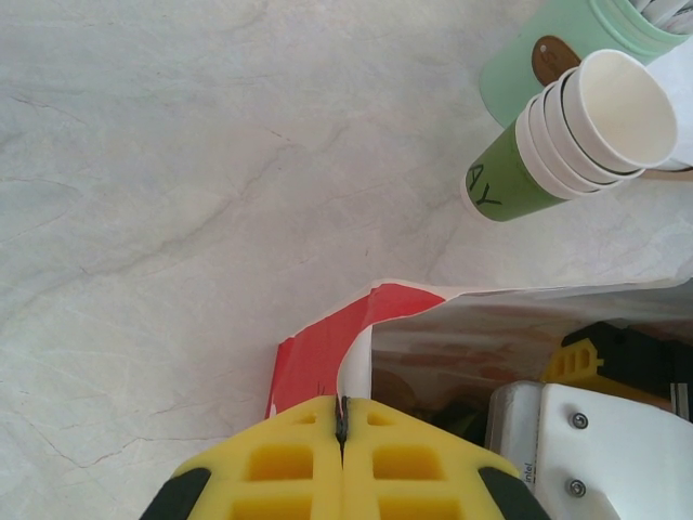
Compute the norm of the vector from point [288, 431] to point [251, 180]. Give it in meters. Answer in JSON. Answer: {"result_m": 0.302}
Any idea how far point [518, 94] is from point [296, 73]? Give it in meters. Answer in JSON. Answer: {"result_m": 0.219}
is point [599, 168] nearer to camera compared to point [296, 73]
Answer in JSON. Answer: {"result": true}
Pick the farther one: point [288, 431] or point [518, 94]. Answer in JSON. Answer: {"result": "point [518, 94]"}
